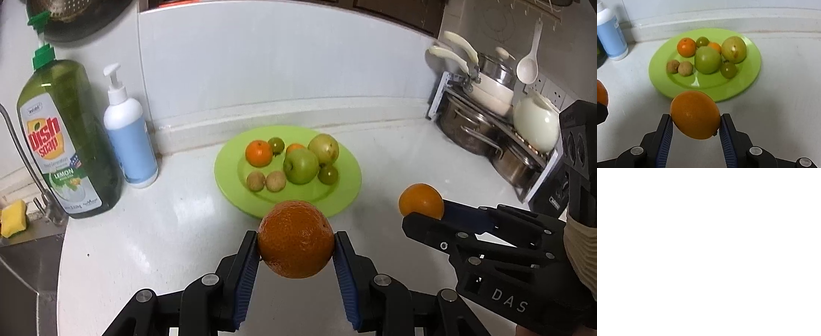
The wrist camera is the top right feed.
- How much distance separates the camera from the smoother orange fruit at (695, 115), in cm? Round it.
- Roughly 11 centimeters.
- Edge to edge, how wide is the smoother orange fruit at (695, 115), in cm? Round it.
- That'd be about 3 centimeters.
